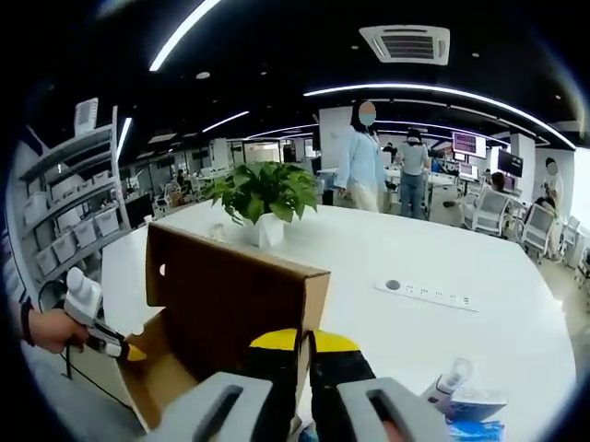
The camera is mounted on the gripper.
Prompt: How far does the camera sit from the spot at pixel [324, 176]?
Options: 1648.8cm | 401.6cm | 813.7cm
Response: 401.6cm

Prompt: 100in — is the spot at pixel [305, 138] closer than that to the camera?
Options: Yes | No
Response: No

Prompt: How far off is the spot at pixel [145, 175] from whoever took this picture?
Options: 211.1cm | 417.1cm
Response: 417.1cm

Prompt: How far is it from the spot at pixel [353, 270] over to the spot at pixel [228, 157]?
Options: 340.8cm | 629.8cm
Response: 629.8cm

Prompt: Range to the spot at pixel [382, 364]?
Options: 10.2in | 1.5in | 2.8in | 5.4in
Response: 10.2in

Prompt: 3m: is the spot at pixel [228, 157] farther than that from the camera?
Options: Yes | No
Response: Yes

